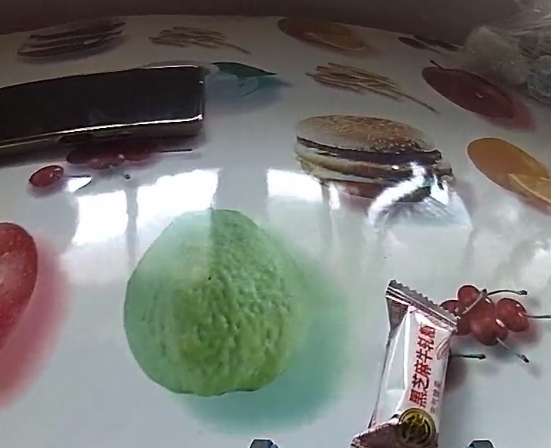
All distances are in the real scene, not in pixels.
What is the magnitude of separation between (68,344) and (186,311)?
48 millimetres

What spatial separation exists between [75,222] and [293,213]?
0.103 meters

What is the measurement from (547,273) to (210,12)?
0.359 meters

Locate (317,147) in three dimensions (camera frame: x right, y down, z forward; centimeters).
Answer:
(2.3, -4.4, 26.8)

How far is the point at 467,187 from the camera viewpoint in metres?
0.262

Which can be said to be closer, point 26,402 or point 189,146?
point 26,402

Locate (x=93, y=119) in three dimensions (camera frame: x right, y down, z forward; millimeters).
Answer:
(-104, -63, 254)

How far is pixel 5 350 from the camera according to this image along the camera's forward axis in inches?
6.24

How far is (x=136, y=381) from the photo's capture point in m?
0.156

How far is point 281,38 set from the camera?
0.380 meters

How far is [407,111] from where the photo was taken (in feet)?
1.036

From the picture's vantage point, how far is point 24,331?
0.543ft

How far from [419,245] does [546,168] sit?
15.5cm

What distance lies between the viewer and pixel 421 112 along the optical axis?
1.049ft

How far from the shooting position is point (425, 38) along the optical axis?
17.24 inches

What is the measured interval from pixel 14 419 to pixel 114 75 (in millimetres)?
222

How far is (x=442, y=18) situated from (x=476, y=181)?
279 millimetres

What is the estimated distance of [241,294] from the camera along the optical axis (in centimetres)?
18.8

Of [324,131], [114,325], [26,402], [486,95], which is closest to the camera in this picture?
[26,402]

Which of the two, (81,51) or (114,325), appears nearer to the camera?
(114,325)

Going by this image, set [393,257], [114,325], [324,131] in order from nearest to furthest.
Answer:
1. [114,325]
2. [393,257]
3. [324,131]

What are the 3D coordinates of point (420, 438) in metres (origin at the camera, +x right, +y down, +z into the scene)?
(0.045, 0.068, 0.135)

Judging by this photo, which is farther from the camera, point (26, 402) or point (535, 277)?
point (535, 277)
